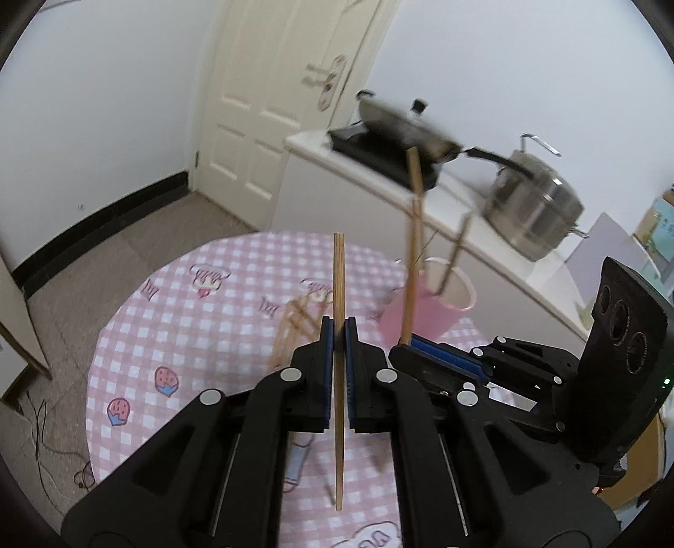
Compute the norm of the vector from the pink cup at pixel column 425, row 315 to the grey-blue handle at pixel column 297, row 463. A rough figure will do. Reply in plain English.
About 200 mm, straight-line.

Along the viewing direction, how far away is the white counter at pixel column 456, row 202? A rough figure will do. Reply in plain English.
The depth is 646 mm.

Who is nearer to the camera, the steel pot at pixel column 534, row 206 or pixel column 201, row 266? Reply in plain English.
Pixel column 201, row 266 is nearer the lens.

So how far away from us is pixel column 494, row 86 in this picture? A rough figure will do. Reply in plain English.
Close to 631 mm.

Find the distance between the steel pot at pixel column 534, row 206 and the white counter at pixel column 456, row 202. A rough figure will do. Reply in plain English.
It's about 220 mm.

How far back from the lens is the grey-blue handle at pixel column 297, row 463? A rough figure will do. Reply in plain English.
It's about 183 mm away.

